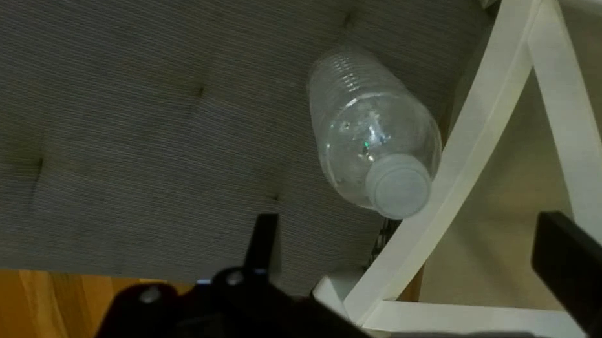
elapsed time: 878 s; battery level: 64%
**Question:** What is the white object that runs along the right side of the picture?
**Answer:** A white frame with a curved bar

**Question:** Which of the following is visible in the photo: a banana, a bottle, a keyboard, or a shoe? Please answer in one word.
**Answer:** Bottle

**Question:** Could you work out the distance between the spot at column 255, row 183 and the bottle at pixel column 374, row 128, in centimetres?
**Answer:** 20.9

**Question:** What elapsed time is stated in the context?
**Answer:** The stated elapsed time is 878 seconds.

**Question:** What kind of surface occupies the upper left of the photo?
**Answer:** It is a dark grey fabric surface that resembles a cushion.

